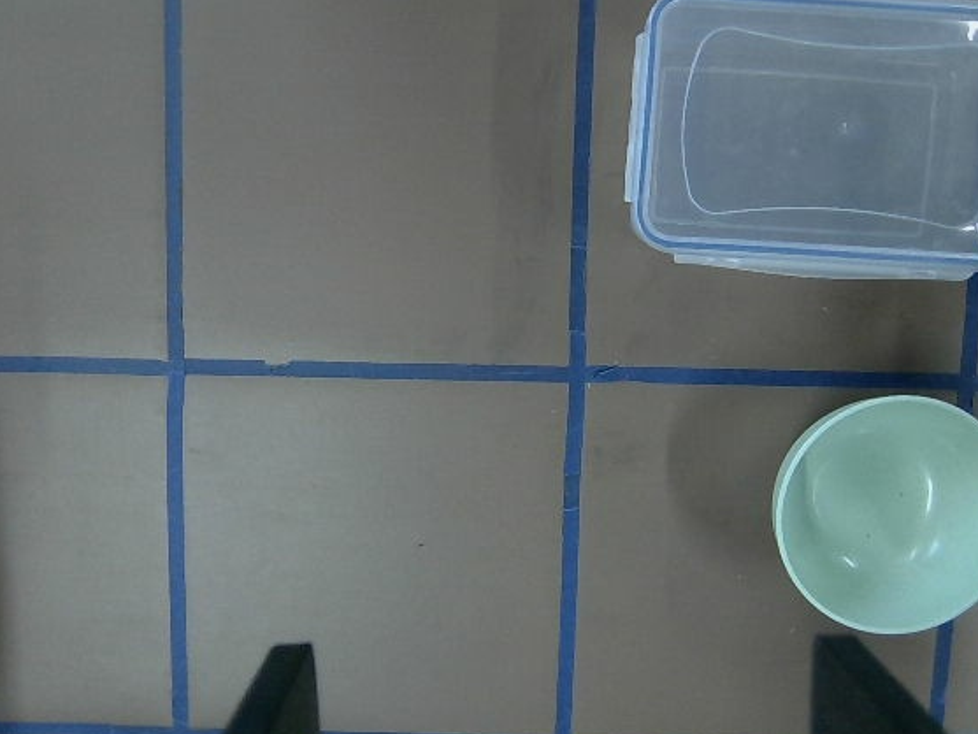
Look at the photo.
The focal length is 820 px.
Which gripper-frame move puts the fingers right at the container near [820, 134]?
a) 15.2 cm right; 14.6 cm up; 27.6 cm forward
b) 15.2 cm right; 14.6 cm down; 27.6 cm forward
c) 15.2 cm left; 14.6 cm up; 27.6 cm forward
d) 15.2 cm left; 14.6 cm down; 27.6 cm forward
a
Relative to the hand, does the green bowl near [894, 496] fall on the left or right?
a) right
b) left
a
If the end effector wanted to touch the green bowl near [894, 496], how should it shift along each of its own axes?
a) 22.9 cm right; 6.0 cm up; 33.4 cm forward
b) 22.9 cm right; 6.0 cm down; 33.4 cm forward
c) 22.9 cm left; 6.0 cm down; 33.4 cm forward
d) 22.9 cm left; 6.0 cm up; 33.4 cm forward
b
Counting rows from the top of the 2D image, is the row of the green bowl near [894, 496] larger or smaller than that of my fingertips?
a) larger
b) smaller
b
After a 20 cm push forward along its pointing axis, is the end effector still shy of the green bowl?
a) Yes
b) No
a
